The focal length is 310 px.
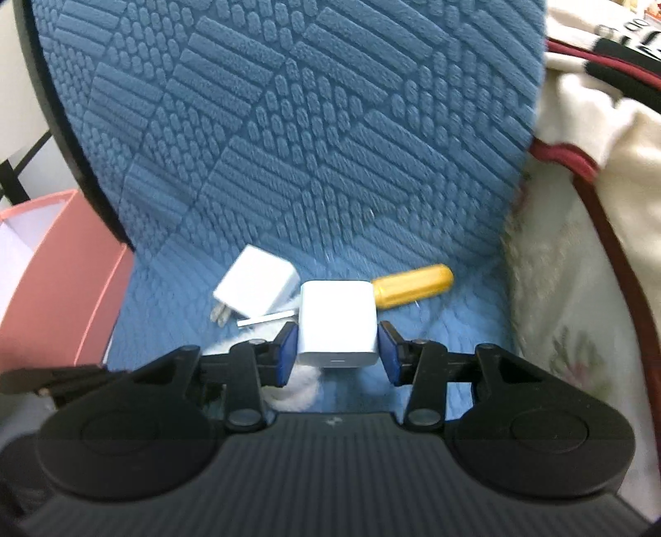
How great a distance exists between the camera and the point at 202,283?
25.0 centimetres

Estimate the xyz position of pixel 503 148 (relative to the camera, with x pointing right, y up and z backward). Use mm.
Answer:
(98, 63, -152)

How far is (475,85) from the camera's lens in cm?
13.2

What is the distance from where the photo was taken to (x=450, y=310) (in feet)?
0.713

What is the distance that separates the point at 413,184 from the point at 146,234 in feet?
0.715

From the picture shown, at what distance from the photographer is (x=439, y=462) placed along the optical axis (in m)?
0.044

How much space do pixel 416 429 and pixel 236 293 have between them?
0.578 feet

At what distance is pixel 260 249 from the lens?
8.76 inches

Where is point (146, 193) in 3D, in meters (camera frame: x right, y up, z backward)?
(-0.146, 0.049, -0.201)

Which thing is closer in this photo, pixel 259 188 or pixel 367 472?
pixel 367 472

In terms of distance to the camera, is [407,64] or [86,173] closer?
[407,64]

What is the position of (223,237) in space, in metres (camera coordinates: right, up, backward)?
(-0.085, 0.015, -0.222)

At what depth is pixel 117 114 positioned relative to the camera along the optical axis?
16.0 cm

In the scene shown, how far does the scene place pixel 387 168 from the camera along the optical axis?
0.567 ft

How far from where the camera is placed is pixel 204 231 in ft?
0.720

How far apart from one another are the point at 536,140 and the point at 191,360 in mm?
198

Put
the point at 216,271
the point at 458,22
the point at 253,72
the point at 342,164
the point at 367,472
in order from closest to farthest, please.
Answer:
the point at 367,472 < the point at 458,22 < the point at 253,72 < the point at 342,164 < the point at 216,271

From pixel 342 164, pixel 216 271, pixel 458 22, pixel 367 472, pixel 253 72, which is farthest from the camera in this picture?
pixel 216 271

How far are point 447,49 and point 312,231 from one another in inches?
5.62

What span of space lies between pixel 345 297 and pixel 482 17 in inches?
6.21

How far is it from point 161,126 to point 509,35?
214mm

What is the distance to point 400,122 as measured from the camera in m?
0.154

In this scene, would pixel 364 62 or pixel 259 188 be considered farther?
pixel 259 188
